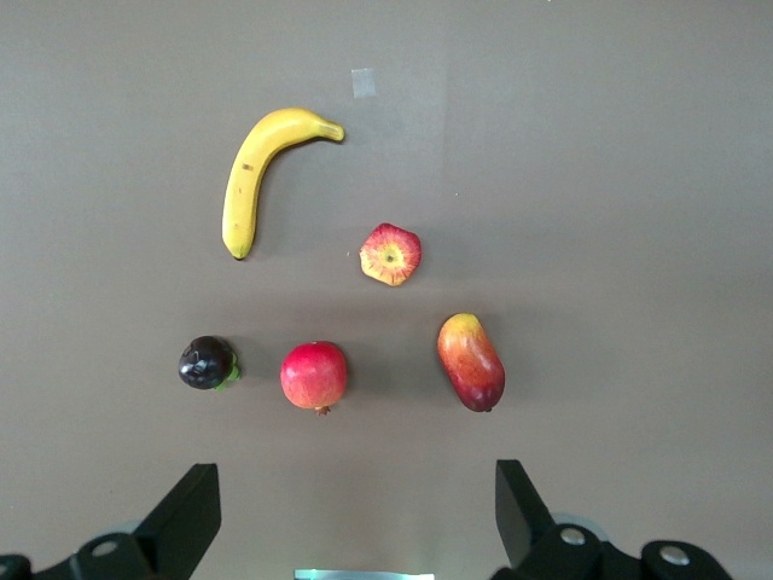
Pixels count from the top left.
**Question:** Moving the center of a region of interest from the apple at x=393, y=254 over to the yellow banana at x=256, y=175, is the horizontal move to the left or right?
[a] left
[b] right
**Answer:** a

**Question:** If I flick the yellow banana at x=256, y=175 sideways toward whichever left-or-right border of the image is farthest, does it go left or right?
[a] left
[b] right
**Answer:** b

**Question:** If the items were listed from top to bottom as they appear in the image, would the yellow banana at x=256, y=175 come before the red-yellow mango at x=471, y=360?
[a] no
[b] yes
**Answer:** b

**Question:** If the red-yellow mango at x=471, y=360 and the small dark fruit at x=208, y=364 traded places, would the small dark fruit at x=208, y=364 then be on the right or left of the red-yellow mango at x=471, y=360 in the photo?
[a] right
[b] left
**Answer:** a

